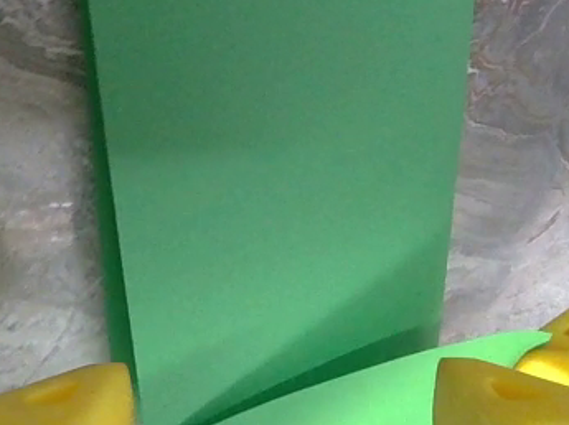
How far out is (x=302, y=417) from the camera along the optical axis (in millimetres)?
156

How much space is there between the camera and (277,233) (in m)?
0.130

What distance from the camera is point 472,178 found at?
195 millimetres

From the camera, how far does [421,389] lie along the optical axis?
0.180m

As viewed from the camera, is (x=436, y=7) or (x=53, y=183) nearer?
(x=53, y=183)

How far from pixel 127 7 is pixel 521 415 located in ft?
0.241

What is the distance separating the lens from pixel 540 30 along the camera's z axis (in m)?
0.186

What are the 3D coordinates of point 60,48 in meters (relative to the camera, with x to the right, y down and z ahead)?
(-0.031, -0.023, 0.088)

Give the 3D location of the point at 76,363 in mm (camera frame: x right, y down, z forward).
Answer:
(-37, 27, 117)

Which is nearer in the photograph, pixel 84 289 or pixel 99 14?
pixel 99 14

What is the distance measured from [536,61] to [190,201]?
129 mm

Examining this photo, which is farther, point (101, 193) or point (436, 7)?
point (436, 7)

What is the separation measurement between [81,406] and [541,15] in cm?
16.3

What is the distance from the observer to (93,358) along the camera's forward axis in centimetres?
11.9

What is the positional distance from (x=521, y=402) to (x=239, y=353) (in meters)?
0.068

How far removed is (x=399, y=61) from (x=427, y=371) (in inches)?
3.38

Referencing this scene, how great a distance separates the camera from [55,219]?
0.100 metres

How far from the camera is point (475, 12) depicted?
158 mm

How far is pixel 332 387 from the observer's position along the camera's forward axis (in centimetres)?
15.9

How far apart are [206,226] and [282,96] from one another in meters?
0.028

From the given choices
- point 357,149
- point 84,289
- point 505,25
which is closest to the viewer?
point 84,289

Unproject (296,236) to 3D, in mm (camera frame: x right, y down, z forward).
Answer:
(2, 5, 134)

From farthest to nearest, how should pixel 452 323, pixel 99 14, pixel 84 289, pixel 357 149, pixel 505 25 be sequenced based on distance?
1. pixel 452 323
2. pixel 505 25
3. pixel 357 149
4. pixel 84 289
5. pixel 99 14
